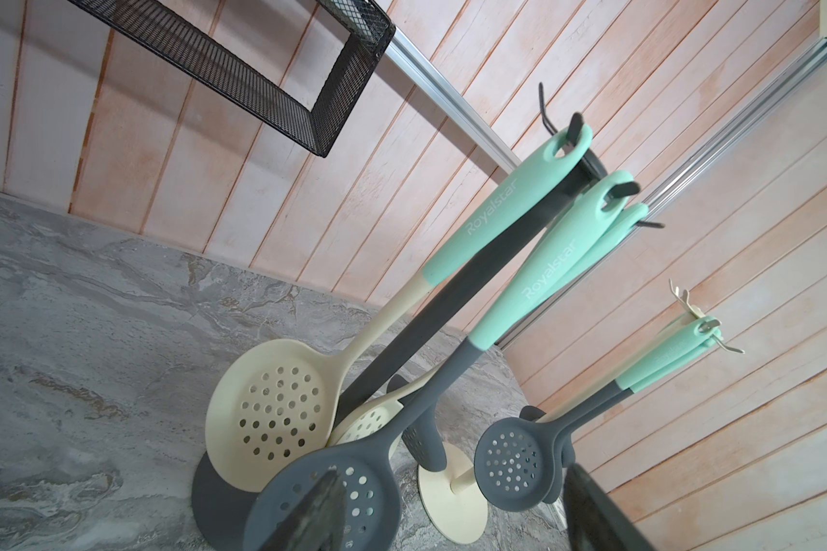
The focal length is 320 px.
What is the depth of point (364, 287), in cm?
65.6
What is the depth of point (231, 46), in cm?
35.6
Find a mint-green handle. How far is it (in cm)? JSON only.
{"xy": [542, 170], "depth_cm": 15.3}
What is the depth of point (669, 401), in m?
0.716
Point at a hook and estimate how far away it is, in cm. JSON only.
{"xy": [709, 326], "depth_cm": 31.7}
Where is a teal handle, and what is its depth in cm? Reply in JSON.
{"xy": [590, 215], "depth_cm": 15.2}
